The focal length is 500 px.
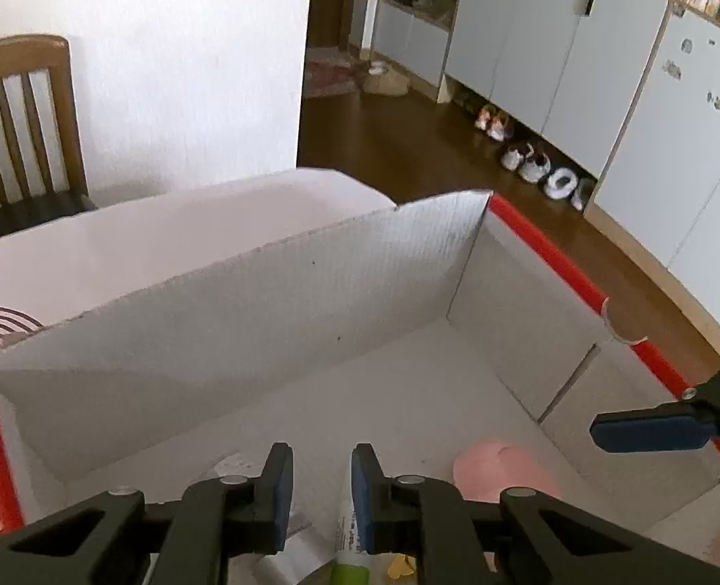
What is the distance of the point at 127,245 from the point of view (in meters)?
0.363

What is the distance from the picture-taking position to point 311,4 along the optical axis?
8.281 ft

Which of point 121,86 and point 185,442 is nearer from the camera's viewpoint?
point 185,442

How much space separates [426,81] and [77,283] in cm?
248.9

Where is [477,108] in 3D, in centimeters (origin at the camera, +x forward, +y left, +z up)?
(235.1, -58.8, 91.6)

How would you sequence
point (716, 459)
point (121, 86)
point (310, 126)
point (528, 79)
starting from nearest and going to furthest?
point (716, 459) < point (121, 86) < point (528, 79) < point (310, 126)

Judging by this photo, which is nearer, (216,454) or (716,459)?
(716,459)

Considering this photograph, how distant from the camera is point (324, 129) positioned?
83.60 inches

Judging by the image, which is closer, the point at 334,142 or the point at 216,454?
the point at 216,454

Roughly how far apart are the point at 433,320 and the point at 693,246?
1652 mm

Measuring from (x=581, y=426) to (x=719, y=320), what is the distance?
5.558 ft

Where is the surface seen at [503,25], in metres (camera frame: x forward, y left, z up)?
(1.920, -0.634, 1.162)

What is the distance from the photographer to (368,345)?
316 mm

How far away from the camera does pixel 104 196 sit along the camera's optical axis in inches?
41.21

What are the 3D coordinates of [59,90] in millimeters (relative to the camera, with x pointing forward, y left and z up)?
(785, 560, 400)

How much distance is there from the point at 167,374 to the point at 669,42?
6.028 feet

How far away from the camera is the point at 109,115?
93.2 cm

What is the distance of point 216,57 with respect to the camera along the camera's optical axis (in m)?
0.985

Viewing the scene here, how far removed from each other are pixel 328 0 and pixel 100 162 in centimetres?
214.9

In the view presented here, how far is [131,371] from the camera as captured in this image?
0.691ft

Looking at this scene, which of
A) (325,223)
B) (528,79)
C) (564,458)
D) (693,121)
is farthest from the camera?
(528,79)

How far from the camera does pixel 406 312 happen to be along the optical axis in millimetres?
318

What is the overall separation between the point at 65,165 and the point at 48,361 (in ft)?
3.030
